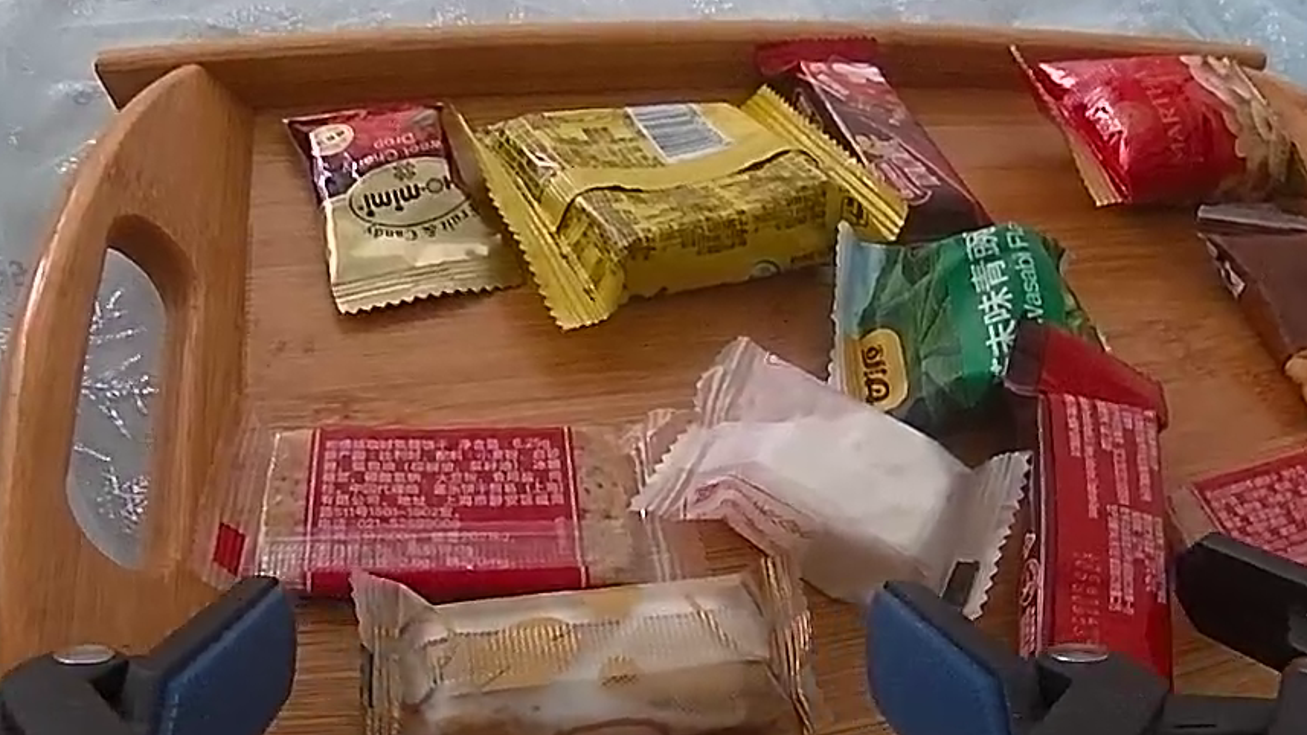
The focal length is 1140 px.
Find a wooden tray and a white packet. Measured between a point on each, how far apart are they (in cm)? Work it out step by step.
Wooden tray: at (51, 334), depth ~ 18.0 cm
White packet: at (825, 484), depth ~ 18.6 cm
Gap across the image ~ 13.4 cm
Depth gap = 18.6 - 18.0 = 0.6 cm
Straight-line distance = sqrt(gap across the image**2 + depth gap**2) = sqrt(13.4**2 + 0.6**2) = 13.4 cm
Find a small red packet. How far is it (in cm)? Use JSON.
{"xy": [1298, 508], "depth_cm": 20.3}
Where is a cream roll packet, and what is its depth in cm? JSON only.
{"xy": [580, 682], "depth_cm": 16.2}
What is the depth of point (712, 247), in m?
0.238
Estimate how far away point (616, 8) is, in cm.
35.6
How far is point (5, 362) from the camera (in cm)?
17.5
